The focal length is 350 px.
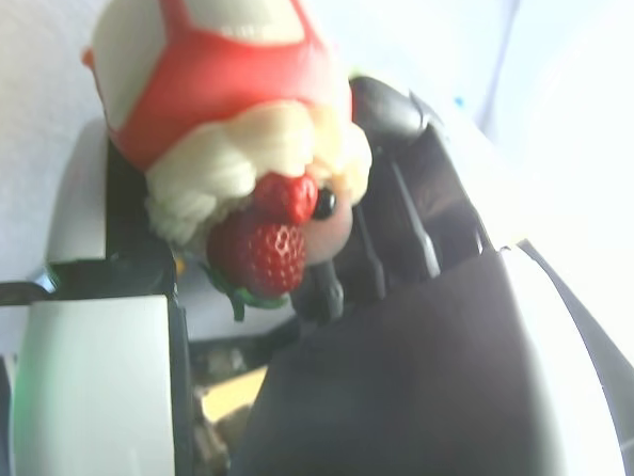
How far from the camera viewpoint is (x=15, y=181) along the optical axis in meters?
0.21

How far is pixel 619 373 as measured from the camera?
0.47m

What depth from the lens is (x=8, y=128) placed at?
187mm

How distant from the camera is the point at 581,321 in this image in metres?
0.52

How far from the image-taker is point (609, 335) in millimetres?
483

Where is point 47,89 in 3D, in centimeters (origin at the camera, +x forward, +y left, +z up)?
(18.0, 13.2, 7.3)

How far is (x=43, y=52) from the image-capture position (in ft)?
0.54

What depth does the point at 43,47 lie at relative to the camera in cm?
16.4

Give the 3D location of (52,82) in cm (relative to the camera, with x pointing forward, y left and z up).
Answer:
(17.9, 12.9, 7.6)

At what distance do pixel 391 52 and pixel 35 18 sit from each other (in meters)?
0.22

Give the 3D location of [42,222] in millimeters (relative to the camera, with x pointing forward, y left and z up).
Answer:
(251, 189, 10)

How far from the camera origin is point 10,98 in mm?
175

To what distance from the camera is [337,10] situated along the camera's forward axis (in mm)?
223
